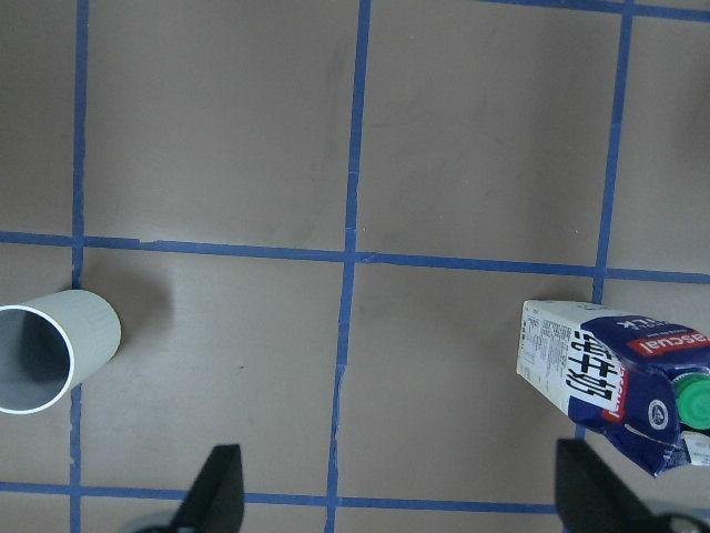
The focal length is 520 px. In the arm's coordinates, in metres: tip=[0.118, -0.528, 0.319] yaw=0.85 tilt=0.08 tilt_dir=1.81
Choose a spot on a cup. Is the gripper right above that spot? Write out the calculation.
Cup: pixel (80, 339)
Going straight down, the gripper lands at: (356, 311)
Offset right in the picture ≈ -0.216 m
Offset up in the picture ≈ -0.006 m
Picture right, in the arm's axes = (cos(yaw), sin(yaw)) = (cos(0.85), sin(0.85)) = (0.660, 0.751)
Picture up, in the arm's axes = (-sin(yaw), cos(yaw)) = (-0.751, 0.660)
Move = offset right * picture right + offset up * picture up = -0.216 * (0.660, 0.751) + (-0.006) * (-0.751, 0.660) = (-0.138, -0.166) m
Goal = tip + move = (0.118, -0.528) + (-0.138, -0.166) = (-0.020, -0.694) m
Distance to move = sqrt((-0.138)^2 + (-0.166)^2) = 0.216 m
Lined up (within 0.02 m)? 0.216 >= 0.02, so no
